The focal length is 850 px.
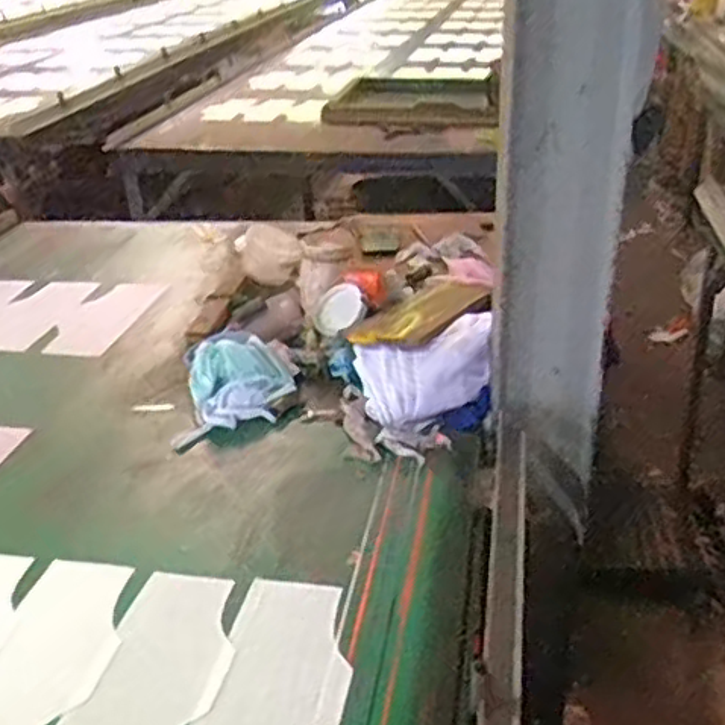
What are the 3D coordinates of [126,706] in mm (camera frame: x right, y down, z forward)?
(-223, 325, 798)

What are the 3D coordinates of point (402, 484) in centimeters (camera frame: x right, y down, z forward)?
(5.2, 15.8, 109.2)

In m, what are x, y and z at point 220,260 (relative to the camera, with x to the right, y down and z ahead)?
(-0.316, -0.228, 1.899)

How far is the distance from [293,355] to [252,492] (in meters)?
0.338

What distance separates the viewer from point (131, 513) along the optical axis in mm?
1080

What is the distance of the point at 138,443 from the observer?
4.102ft

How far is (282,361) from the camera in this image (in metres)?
1.355

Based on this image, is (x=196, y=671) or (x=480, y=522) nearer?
(x=196, y=671)

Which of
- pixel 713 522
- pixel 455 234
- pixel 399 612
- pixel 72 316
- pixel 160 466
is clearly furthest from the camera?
pixel 713 522

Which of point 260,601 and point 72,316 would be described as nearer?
point 260,601

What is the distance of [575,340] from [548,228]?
17.7 cm

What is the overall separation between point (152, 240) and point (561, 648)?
1.372 m

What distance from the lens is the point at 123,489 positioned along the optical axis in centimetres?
115.3

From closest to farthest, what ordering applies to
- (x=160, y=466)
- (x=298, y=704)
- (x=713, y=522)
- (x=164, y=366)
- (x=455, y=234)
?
(x=298, y=704)
(x=160, y=466)
(x=164, y=366)
(x=455, y=234)
(x=713, y=522)

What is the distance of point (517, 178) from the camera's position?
3.642 feet

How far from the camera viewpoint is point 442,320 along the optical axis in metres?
1.397

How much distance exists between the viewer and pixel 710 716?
71.39 inches

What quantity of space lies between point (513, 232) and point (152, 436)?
23.57 inches

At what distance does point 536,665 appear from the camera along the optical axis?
69.99 inches

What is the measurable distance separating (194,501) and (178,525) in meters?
0.049

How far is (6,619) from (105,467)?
33.1cm

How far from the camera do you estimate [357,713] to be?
775mm

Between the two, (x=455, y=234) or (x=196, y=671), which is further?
(x=455, y=234)
